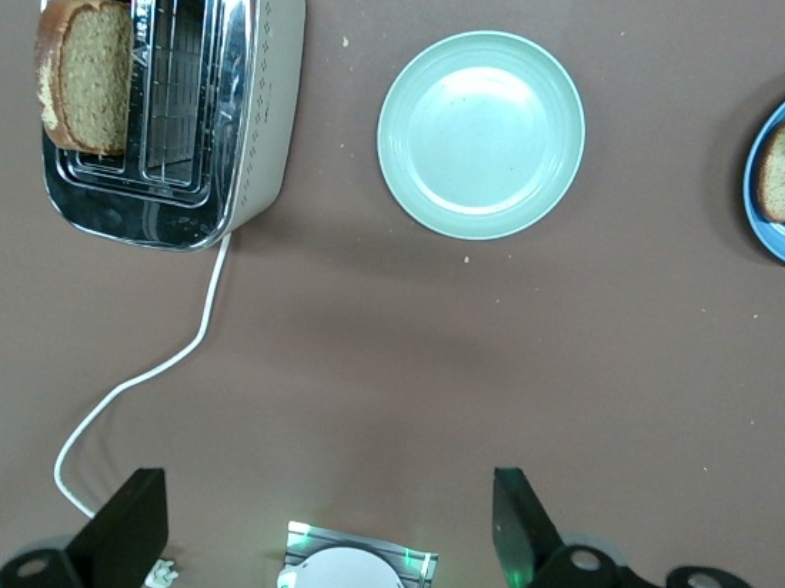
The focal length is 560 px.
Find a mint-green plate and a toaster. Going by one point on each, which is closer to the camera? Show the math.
Mint-green plate: at (481, 124), depth ≈ 54.8 cm
Toaster: at (217, 6), depth ≈ 37.3 cm
Depths: 37.3 < 54.8
Closer to the camera: toaster
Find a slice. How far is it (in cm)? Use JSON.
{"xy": [84, 32], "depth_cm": 36.2}
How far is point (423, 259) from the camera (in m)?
0.599
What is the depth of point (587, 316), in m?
0.602
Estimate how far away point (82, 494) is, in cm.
73.6
